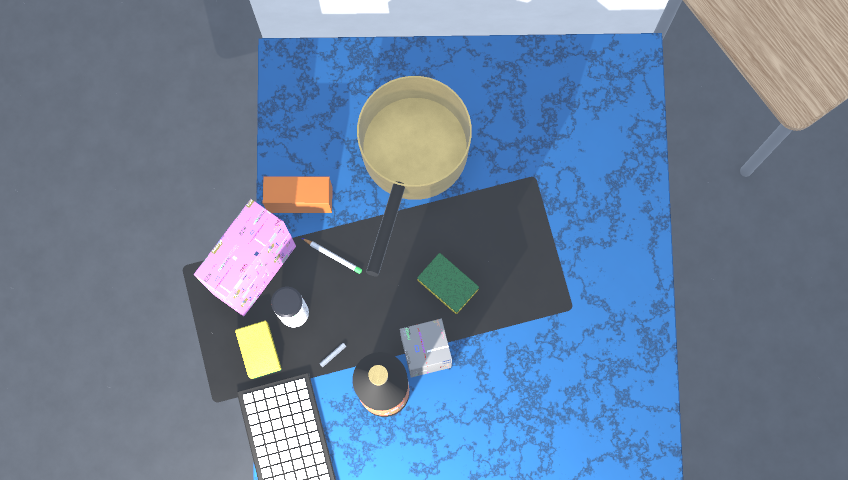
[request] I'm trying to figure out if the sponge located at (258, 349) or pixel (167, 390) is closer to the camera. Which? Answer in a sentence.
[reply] The closer one is the sponge located at (258, 349).
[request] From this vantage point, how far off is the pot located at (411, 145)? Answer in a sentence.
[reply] It's about 2.52 metres away.
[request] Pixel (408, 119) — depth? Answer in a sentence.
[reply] It's about 2.53 metres away.
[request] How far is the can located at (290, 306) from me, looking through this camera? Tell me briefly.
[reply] Around 2.34 metres.
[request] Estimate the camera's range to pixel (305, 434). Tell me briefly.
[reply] 2.41 metres, roughly.
